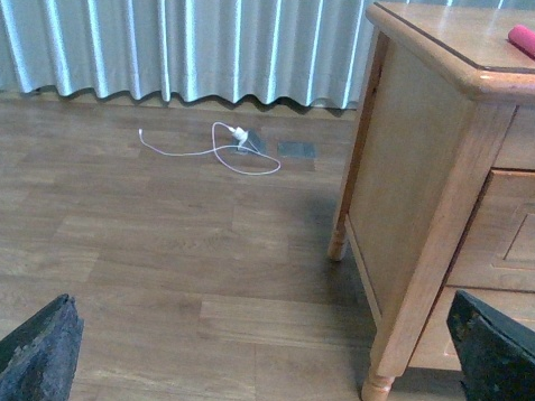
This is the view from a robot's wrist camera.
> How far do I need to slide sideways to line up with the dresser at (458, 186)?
right by 23.5 cm
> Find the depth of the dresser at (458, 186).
44.4 cm
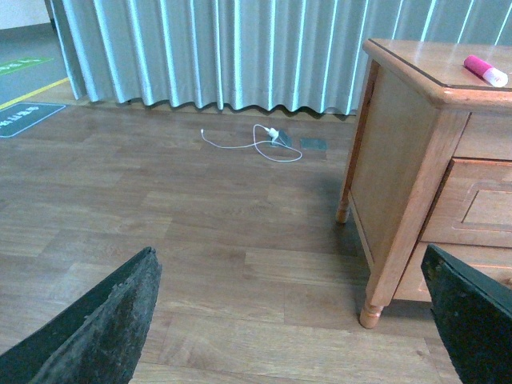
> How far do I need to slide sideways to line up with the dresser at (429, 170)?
right by 23.4 cm
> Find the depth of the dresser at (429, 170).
44.4 cm
